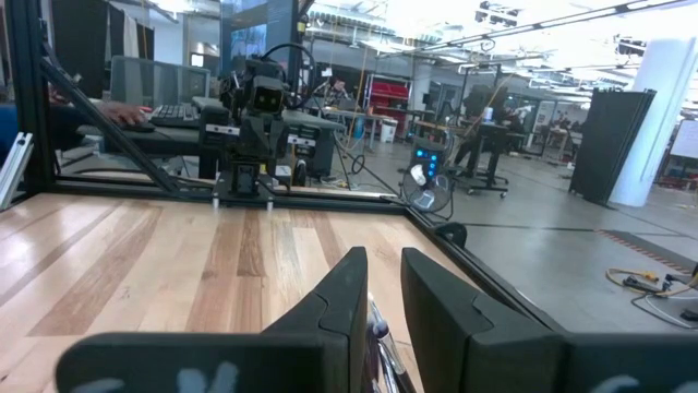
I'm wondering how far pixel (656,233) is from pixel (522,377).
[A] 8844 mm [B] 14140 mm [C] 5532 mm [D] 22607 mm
C
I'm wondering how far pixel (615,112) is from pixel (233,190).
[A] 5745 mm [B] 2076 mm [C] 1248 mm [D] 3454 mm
A
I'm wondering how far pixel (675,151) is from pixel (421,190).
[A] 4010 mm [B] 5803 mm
A
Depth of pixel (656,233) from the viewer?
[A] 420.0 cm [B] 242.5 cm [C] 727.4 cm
A
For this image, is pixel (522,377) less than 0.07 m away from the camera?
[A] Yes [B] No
A
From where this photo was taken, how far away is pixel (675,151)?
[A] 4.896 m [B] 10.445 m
A
